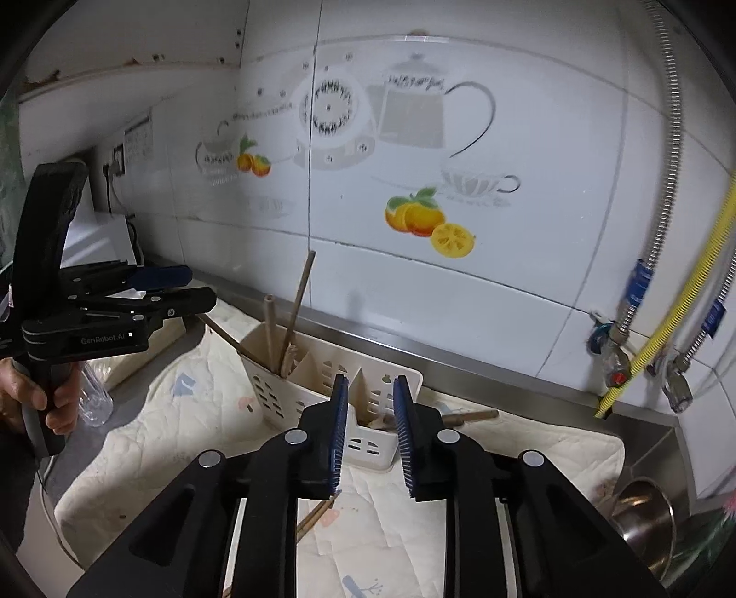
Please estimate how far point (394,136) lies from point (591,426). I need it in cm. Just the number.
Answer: 44.8
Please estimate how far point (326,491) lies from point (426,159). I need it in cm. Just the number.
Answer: 28.0
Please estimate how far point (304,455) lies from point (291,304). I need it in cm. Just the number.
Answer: 36.2
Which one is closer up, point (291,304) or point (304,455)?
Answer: point (304,455)
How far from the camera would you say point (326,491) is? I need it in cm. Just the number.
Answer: 6.5
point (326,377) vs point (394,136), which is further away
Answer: point (326,377)
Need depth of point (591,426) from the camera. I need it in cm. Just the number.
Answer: 28.5
